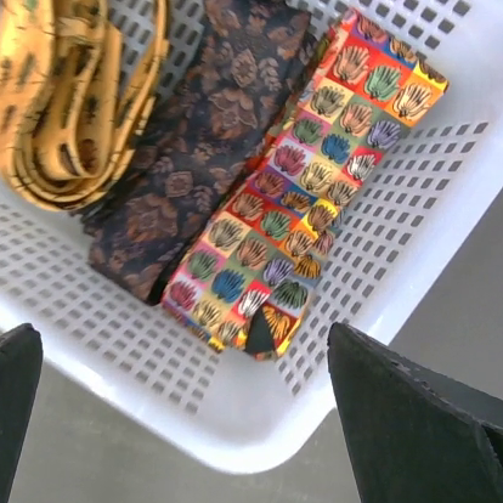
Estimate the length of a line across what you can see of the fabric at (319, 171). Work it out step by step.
Real size ≈ 19.6 cm
Edge pixels: (209, 343), (403, 43)
Size in pixels = √((403 - 209)² + (343 - 43)²) = 357 px
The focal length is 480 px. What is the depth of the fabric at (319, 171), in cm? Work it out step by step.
Depth = focal length × real size / size in pixels = 480 × 19.6 / 357 = 26.4 cm
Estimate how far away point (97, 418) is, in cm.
35.8
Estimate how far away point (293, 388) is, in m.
0.249
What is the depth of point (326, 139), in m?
0.281
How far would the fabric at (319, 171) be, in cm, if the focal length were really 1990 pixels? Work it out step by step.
Depth = focal length × real size / size in pixels = 1990 × 19.6 / 357 = 109.3 cm
